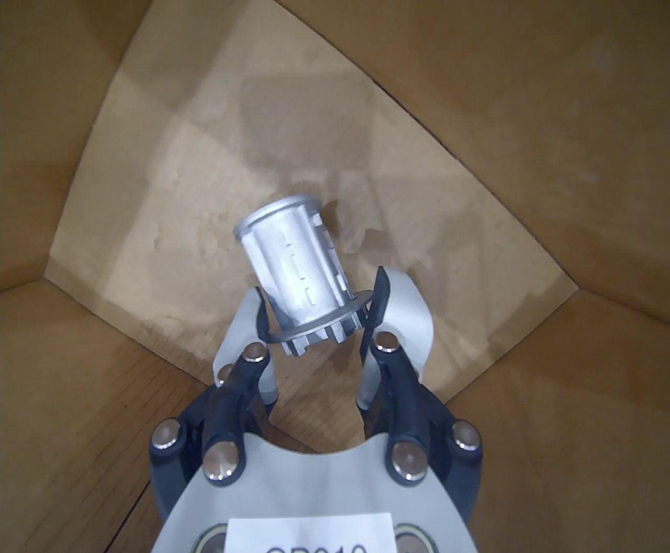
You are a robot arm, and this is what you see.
The point at (194, 77) sits 12cm from the camera.
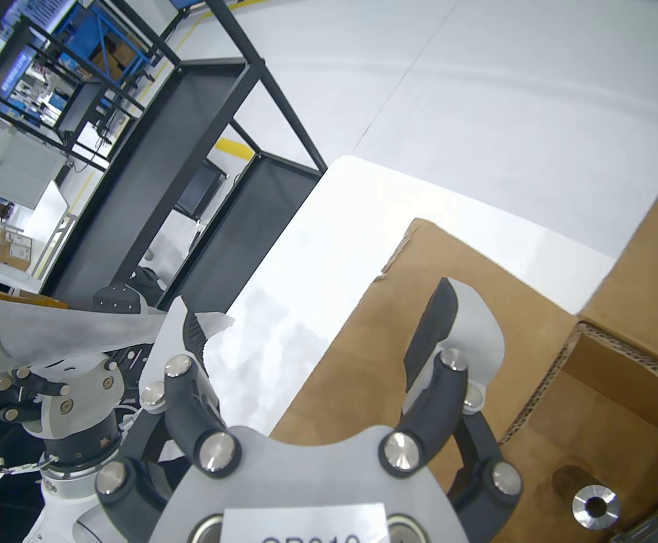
The point at (373, 130) sits 121cm from the camera.
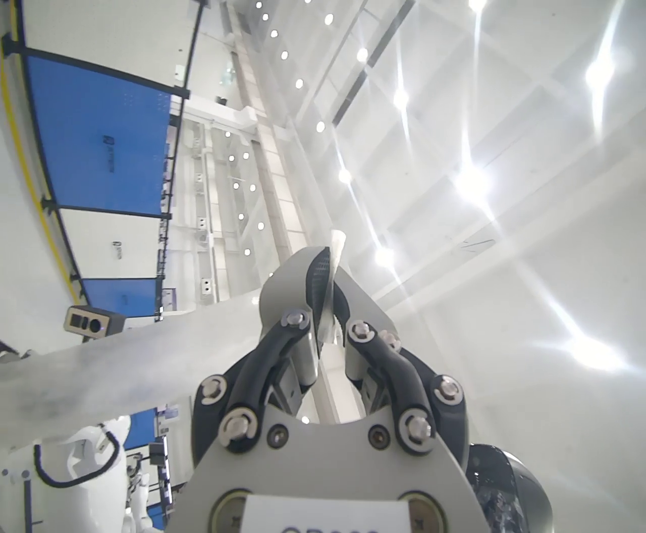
The point at (566, 166) sits 411cm from the camera.
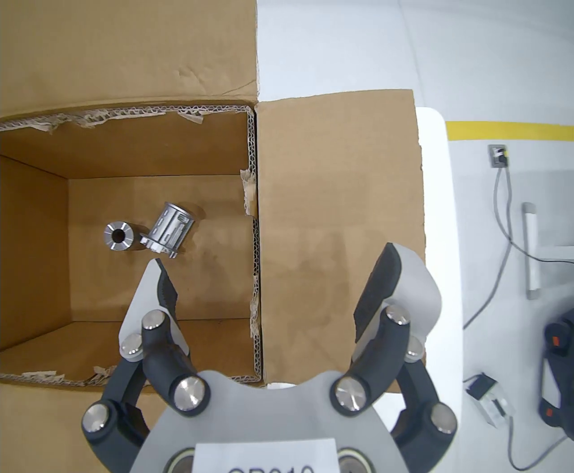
The point at (310, 284) sits 18cm from the camera.
